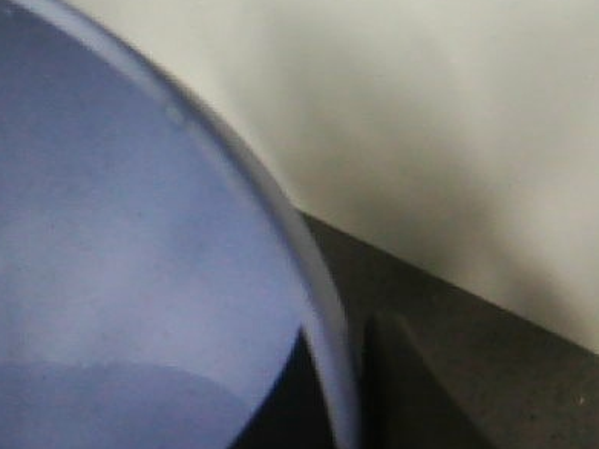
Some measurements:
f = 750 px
Query: What's the camera's distance to point (425,111)?
Result: 13.1 in
Query: Taking point (274,402) as the reference, how far behind it is point (95,160) in depth?
Result: 2.0 in
Query: I'm trying to tell which is farther from the camera, point (595,161) or point (540,230).
Result: point (540,230)
Query: I need the actual distance from point (595,161) to point (543,150), not the on-screen one.
Result: 0.9 in
Query: How far is point (274,402) away from point (95,160)?
Result: 2.8 in
Query: Let me know the depth of point (543,150).
Result: 12.1 in
Query: What is the Euclidean distance between point (540,230) and point (425,111)?
Result: 3.0 in
Query: How far away from the viewer does point (454,252) sit?
Result: 15.3 in
